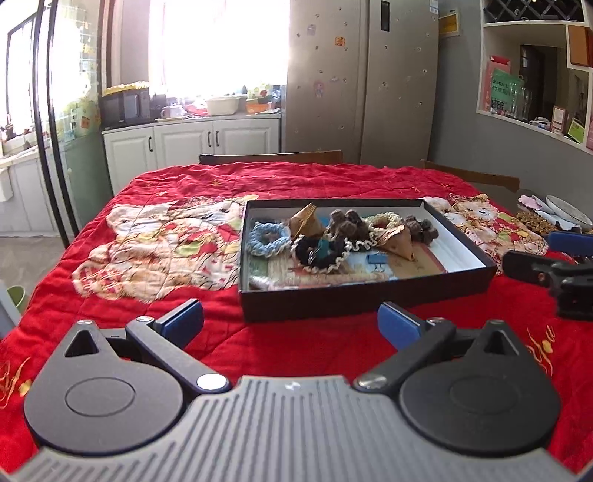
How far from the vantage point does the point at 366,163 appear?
1.558m

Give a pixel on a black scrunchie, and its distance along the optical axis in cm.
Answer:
(304, 248), 34.3 cm

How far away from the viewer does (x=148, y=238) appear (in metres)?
0.392

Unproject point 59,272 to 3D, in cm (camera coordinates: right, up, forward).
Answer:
(-34.1, -5.4, 29.0)

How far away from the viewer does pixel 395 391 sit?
0.192ft

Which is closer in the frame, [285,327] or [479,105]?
[285,327]

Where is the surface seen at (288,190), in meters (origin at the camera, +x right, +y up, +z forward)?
(-0.011, 0.095, 0.573)

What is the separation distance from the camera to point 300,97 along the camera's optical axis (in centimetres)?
135.3

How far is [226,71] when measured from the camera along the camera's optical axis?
1932 millimetres

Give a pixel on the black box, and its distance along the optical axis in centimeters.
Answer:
(333,300), 26.2 centimeters

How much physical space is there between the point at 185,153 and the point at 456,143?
1769mm

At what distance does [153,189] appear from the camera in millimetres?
567

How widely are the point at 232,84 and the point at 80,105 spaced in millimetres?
1241

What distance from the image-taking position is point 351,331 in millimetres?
260

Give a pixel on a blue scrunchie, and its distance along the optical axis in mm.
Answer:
(267, 237), 375 mm

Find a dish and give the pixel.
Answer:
[569, 211]

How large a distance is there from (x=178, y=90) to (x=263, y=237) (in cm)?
215.6

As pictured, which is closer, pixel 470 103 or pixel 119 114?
pixel 470 103

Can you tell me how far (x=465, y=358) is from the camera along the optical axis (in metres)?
0.062

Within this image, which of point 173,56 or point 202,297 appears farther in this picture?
point 173,56

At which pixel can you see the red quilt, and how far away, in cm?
(155,185), 59.0 cm

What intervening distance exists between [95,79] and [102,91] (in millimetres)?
128
